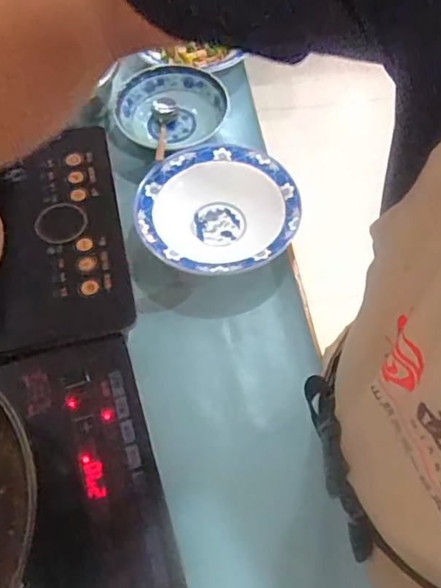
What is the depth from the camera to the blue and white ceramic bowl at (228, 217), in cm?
80.5
